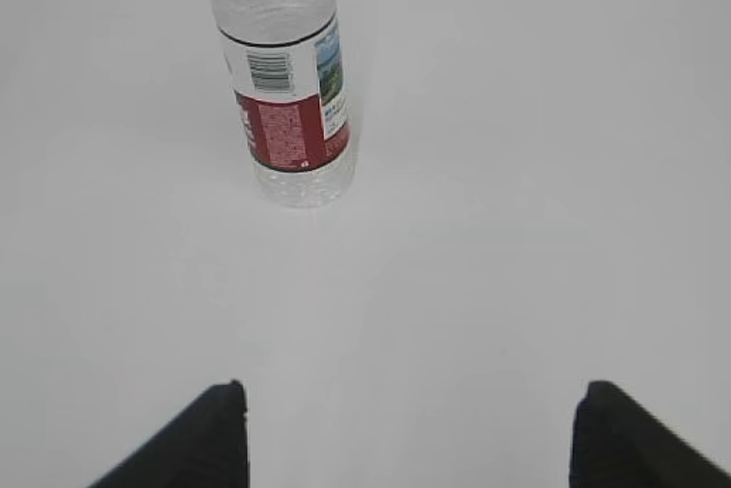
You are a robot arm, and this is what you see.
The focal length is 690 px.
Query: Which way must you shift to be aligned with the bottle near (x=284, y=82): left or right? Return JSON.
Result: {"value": "left"}
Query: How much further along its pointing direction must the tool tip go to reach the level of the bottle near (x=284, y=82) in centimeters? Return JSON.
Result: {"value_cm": 27.0}
